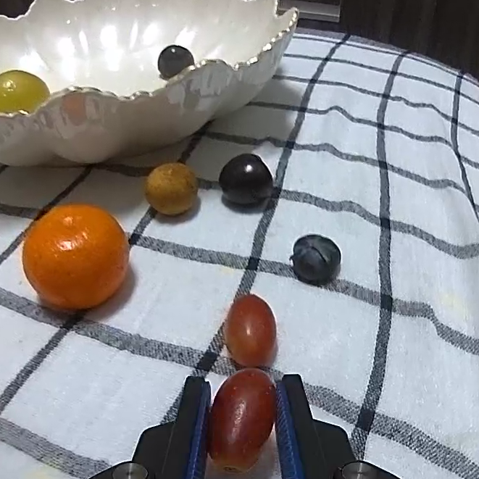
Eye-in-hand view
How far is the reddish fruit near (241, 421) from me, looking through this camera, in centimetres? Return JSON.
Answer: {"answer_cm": 10.5}
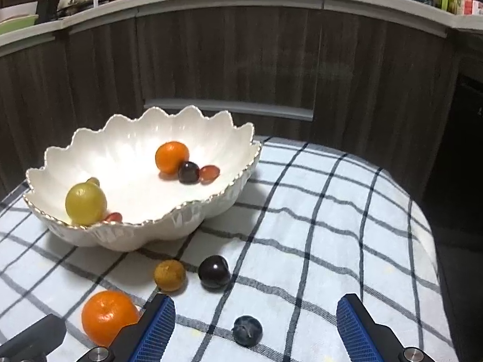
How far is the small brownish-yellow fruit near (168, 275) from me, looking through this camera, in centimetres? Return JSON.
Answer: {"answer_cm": 21.6}
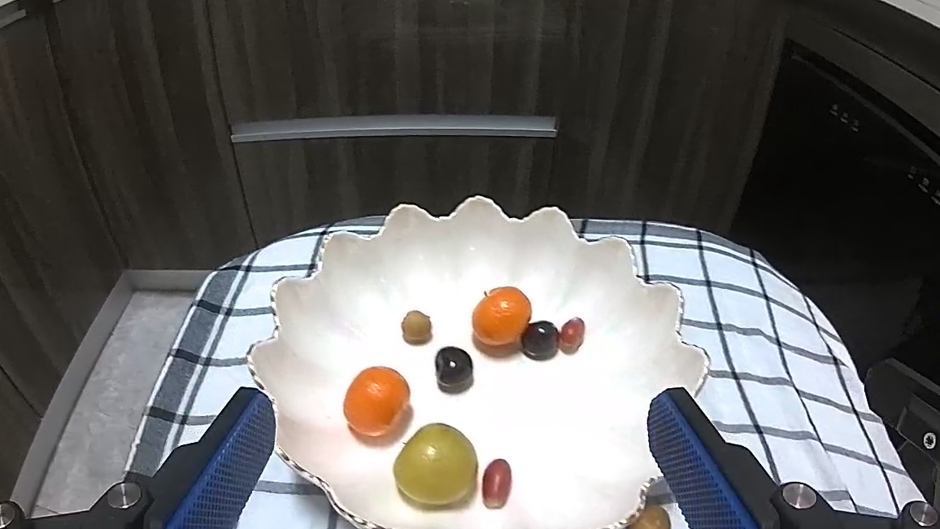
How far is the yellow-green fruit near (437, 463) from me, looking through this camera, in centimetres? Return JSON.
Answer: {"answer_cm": 25.1}
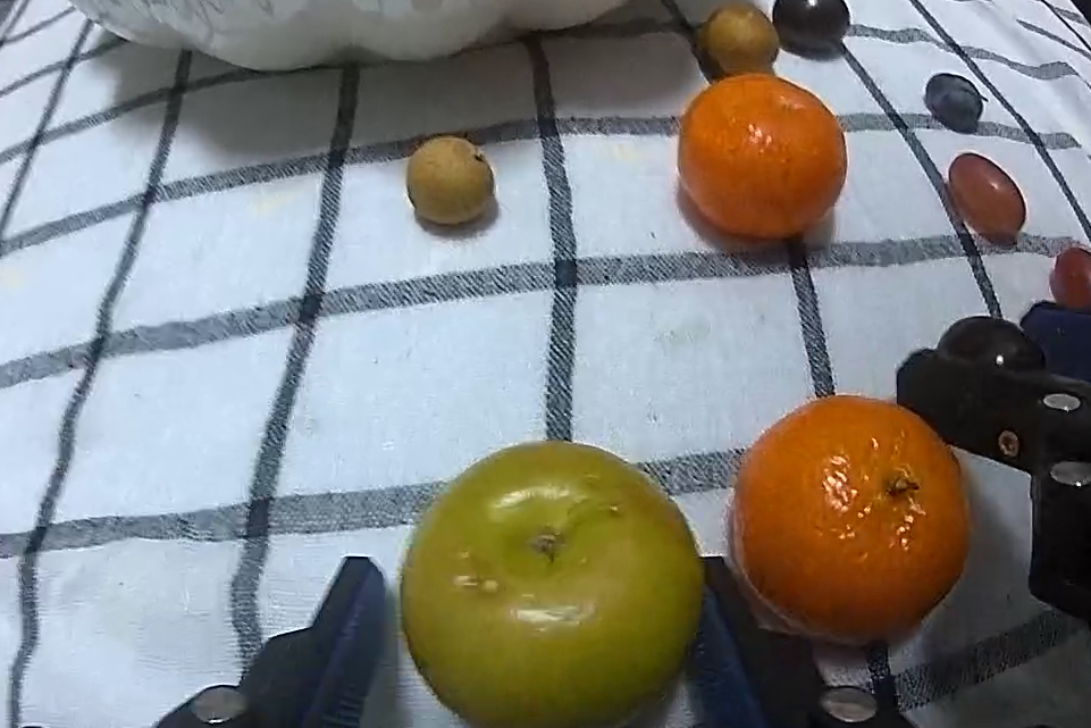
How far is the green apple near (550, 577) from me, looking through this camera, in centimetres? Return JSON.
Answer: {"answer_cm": 9.0}
